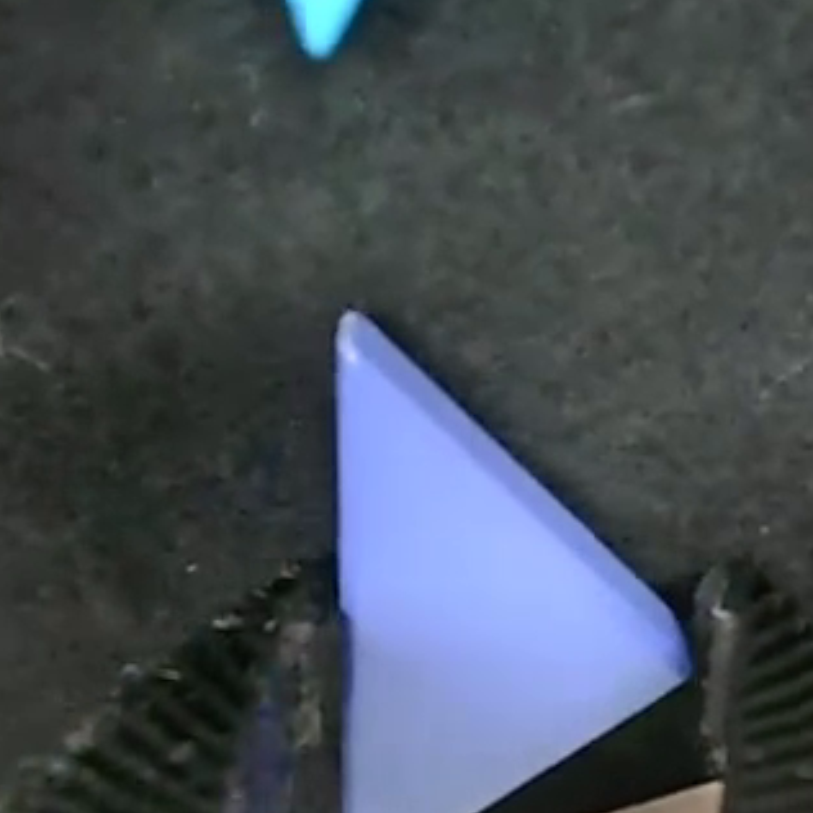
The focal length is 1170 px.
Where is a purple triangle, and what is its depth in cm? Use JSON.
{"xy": [456, 608], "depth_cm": 11.0}
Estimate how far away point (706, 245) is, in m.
0.10
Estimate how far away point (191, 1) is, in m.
0.09
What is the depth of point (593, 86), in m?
0.09
